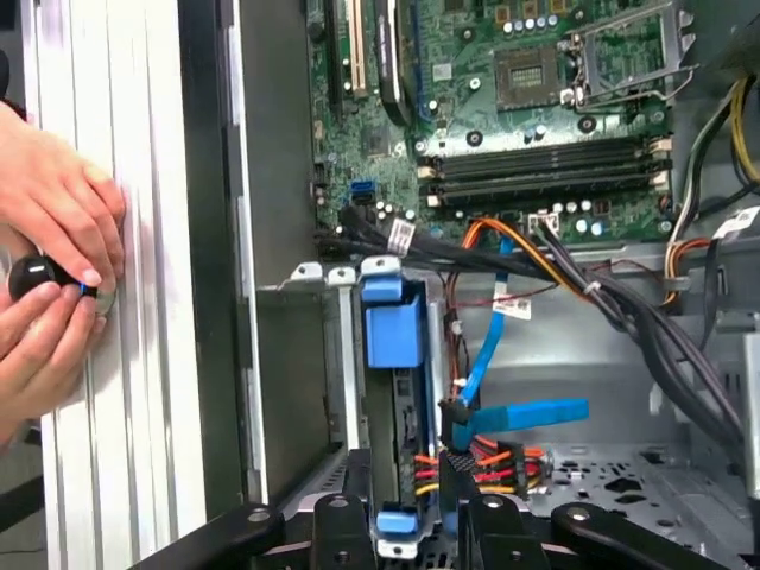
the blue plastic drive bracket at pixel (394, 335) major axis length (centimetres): 4
